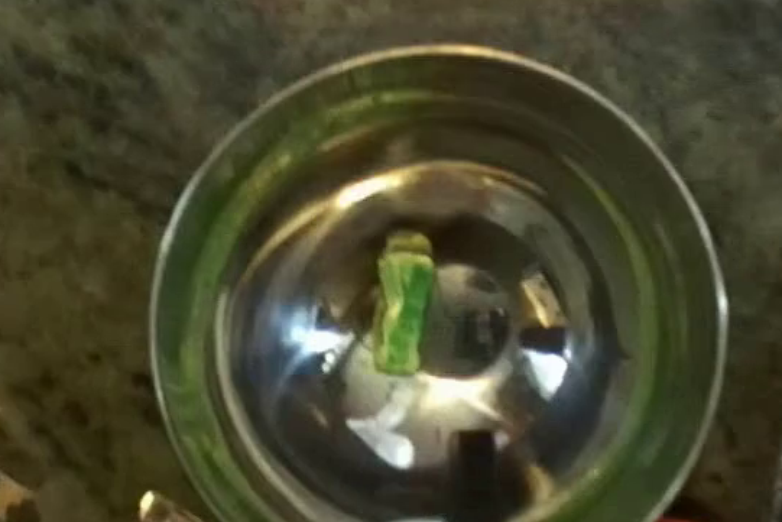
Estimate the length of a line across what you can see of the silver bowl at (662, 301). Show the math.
Physical size: about 12.1 cm
Edges: (154, 261), (724, 359)
Size in pixels = sqrt((724 - 154)^2 + (359 - 261)^2) = 578 px
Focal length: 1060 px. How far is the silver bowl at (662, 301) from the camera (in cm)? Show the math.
Depth = focal length * physical size / size in pixels = 1060 * 12.1 / 578 = 22.2 cm
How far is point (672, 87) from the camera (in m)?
0.268
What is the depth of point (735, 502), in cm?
28.3
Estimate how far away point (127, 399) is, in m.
0.295
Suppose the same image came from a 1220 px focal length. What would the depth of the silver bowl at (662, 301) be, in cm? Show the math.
Depth = focal length * physical size / size in pixels = 1220 * 12.1 / 578 = 25.5 cm
